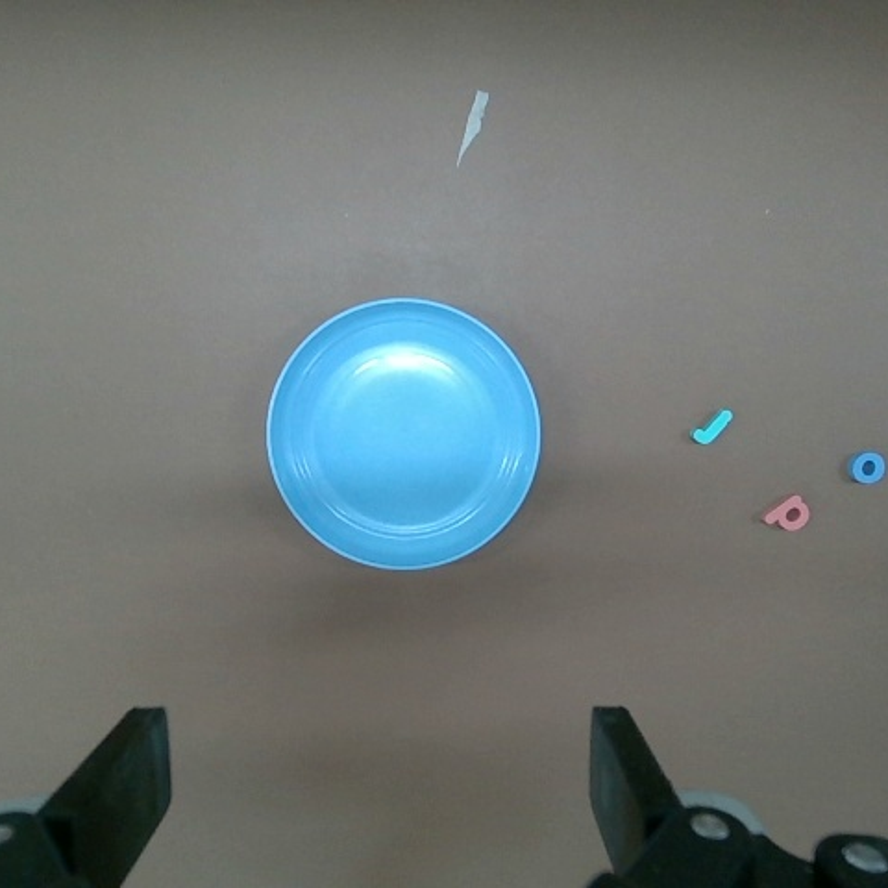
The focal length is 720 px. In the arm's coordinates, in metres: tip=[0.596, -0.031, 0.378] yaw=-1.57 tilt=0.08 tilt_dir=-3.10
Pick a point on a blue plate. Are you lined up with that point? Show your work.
Blue plate: pixel (404, 430)
Going straight down, the gripper lands at: (412, 451)
Gap right in the picture ≈ -0.005 m
Gap up in the picture ≈ 0.016 m
Picture right, in the arm's axes = (cos(yaw), sin(yaw)) = (cos(-1.57), sin(-1.57)) = (0.001, -1.000)
Picture up, in the arm's axes = (-sin(yaw), cos(yaw)) = (1.000, 0.001)
Move = gap right · picture right + gap up · picture up = -0.005 · (0.001, -1.000) + 0.016 · (1.000, 0.001) = (0.016, 0.005) m
New position = tip + move = (0.596, -0.031) + (0.016, 0.005) = (0.612, -0.026) m
Distance to move = √(0.016² + 0.005²) = 0.017 m
Lined up (within 0.02 m)? 0.017 < 0.02, so yes
